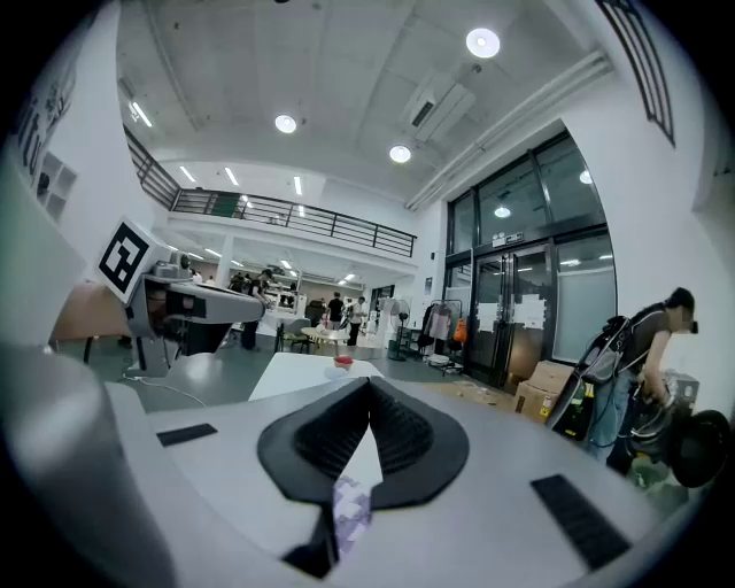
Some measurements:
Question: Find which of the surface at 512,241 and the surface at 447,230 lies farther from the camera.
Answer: surface at 447,230

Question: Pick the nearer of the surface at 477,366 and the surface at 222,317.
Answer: surface at 222,317

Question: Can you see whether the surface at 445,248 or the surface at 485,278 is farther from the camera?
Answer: surface at 445,248

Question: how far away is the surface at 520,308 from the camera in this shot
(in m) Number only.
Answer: 2.38

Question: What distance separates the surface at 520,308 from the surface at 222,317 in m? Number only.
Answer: 3.55

